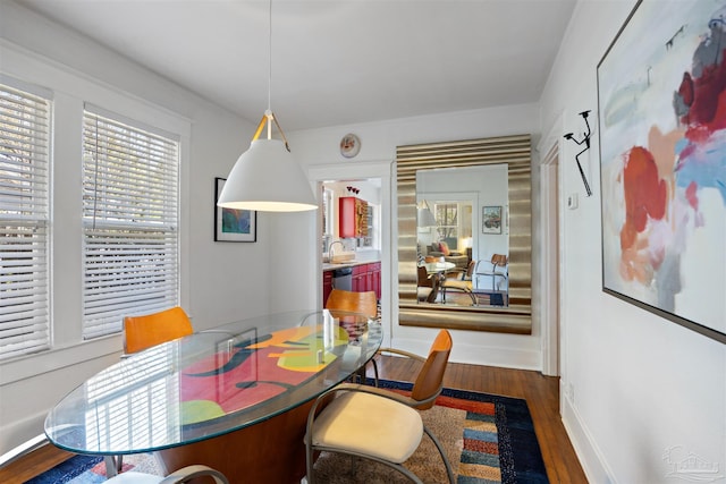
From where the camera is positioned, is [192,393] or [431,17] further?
[431,17]

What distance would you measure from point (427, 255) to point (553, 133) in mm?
1755

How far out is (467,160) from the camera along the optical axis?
368cm

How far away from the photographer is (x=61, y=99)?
2.22 m

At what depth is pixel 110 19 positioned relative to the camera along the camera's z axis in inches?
84.7

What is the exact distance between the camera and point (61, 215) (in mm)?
2242

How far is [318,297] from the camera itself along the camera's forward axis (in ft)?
14.2

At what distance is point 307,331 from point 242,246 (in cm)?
206

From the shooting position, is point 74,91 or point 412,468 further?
point 74,91

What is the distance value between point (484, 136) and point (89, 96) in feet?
11.4

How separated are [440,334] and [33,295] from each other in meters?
2.47

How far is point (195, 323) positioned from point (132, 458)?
1.40 m

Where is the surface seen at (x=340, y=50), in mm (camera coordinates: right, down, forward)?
(-162, -1406, 2492)

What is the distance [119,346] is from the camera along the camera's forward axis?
8.59 feet

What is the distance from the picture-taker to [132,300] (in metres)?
2.71

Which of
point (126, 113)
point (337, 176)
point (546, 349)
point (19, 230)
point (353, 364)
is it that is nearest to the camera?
point (353, 364)

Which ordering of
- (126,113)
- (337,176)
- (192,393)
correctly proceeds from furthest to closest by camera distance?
(337,176) → (126,113) → (192,393)

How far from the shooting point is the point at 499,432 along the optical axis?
89.4 inches

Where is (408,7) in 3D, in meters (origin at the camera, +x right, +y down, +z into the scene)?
(0.27, -1.40, 2.03)

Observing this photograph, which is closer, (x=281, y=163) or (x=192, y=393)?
(x=192, y=393)

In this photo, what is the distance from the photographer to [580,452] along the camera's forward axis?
200 centimetres

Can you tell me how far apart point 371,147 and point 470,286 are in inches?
77.8

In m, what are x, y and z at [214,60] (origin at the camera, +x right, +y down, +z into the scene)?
(-1.15, -1.41, 2.65)
